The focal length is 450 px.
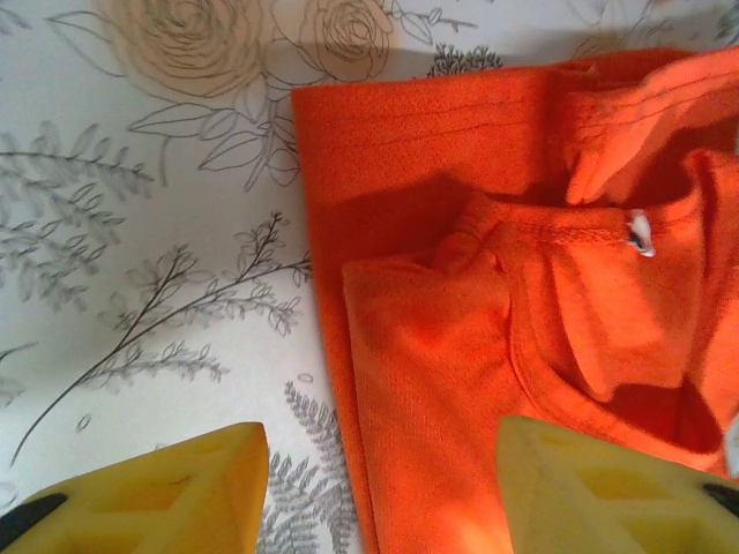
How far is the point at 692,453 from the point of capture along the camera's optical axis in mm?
168

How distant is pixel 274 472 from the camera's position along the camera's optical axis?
138mm

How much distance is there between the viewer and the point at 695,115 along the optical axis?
0.18 metres

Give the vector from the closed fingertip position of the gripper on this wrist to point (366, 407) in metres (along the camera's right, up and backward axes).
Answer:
(-0.004, -0.003, -0.034)

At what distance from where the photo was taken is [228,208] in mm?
118

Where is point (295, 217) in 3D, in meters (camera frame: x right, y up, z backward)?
(-0.022, 0.017, -0.127)

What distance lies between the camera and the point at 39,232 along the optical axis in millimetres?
100

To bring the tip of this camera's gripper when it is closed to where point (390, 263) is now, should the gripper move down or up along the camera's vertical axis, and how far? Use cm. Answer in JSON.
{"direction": "up", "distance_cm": 3.8}

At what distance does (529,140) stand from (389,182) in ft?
0.18

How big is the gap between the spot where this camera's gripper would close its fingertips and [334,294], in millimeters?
47

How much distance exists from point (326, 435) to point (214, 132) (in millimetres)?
96

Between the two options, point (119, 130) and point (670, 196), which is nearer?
point (119, 130)

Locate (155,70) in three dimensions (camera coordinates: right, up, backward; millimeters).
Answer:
(-51, 49, -105)

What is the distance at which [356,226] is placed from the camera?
0.13m

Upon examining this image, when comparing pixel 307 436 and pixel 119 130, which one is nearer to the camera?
pixel 119 130

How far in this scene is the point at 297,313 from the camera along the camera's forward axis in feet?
0.43

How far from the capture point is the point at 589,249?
0.503ft

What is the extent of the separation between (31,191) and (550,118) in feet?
0.48

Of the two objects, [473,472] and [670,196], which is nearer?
[473,472]

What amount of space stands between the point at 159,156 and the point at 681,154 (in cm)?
19.6

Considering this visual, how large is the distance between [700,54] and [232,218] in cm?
17.5

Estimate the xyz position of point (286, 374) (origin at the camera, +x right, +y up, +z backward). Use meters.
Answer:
(-0.026, -0.029, -0.134)

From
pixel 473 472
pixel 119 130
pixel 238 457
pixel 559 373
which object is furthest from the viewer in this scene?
pixel 559 373

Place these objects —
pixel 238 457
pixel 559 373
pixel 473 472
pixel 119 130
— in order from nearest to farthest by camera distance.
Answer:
1. pixel 238 457
2. pixel 119 130
3. pixel 473 472
4. pixel 559 373

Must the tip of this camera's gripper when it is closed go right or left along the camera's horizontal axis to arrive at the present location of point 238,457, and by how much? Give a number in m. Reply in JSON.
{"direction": "left", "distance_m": 0.025}

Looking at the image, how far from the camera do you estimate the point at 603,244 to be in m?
0.15
